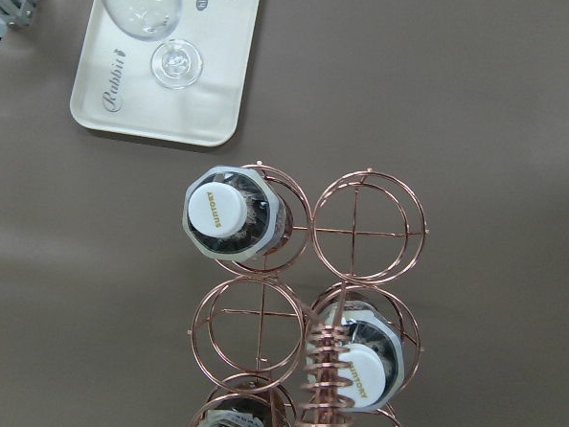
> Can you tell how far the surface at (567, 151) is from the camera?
The surface at (567, 151) appears at a camera distance of 587 mm.
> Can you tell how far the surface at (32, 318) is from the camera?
The surface at (32, 318) appears at a camera distance of 569 mm.
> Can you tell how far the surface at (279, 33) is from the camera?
The surface at (279, 33) appears at a camera distance of 618 mm.
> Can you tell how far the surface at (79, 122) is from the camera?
The surface at (79, 122) appears at a camera distance of 602 mm.
